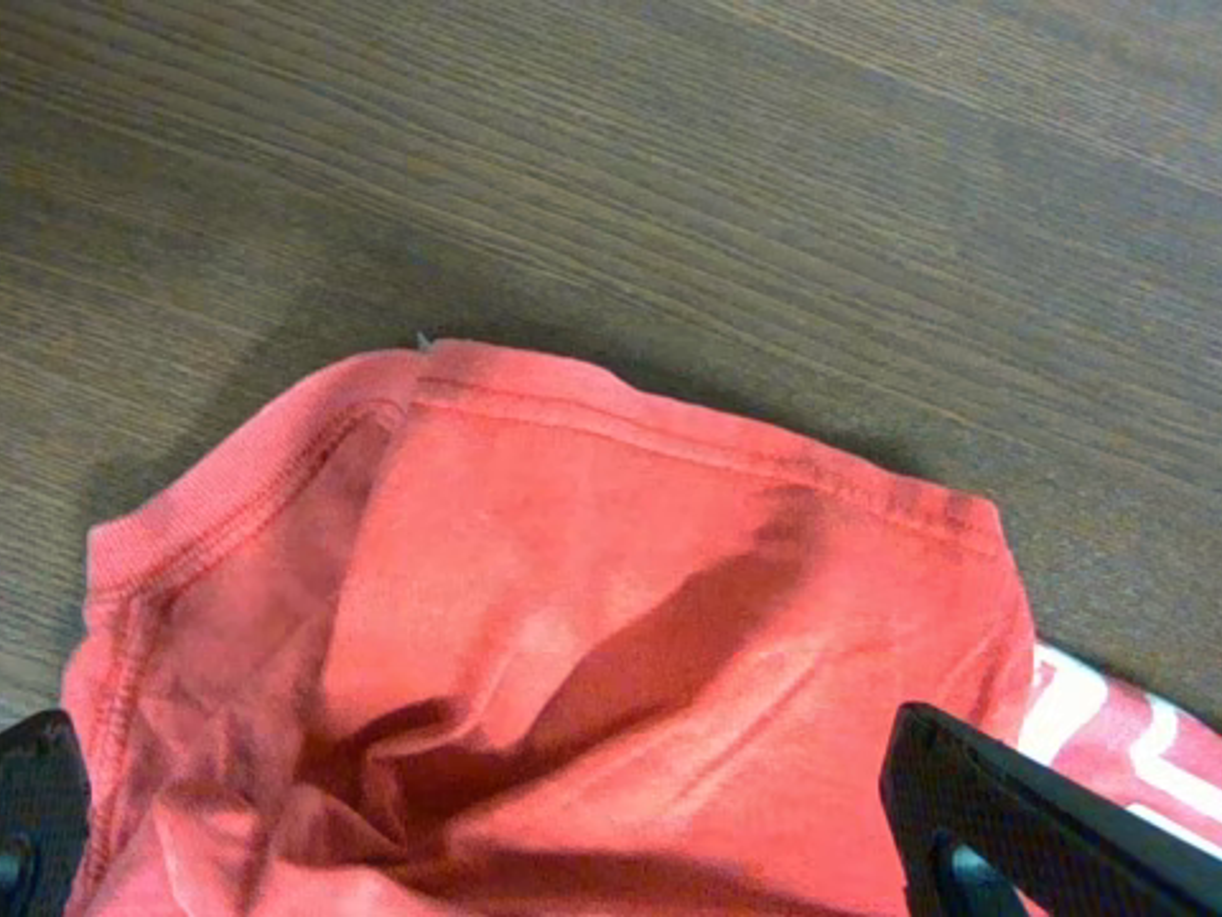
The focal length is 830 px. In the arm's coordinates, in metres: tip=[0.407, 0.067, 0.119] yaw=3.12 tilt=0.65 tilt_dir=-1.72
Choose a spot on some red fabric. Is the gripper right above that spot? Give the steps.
Red fabric: at (525, 620)
Spot straight below the gripper: (439, 677)
Error right in the picture ≈ 0.022 m
Error up in the picture ≈ 0.014 m
Picture right, in the arm's axes = (cos(yaw), sin(yaw)) = (cos(3.12), sin(3.12)) = (-1.000, 0.022)
Picture up, in the arm's axes = (-sin(yaw), cos(yaw)) = (-0.022, -1.000)
Move = error right × picture right + error up × picture up = 0.022 × (-1.000, 0.022) + 0.014 × (-0.022, -1.000) = (-0.022, -0.014) m
Target = tip + move = (0.407, 0.067) + (-0.022, -0.014) = (0.385, 0.053) m
Distance to move = √((-0.022)² + (-0.014)²) = 0.026 m
Lined up (within 0.02 m)? 0.026 ≥ 0.02, so no
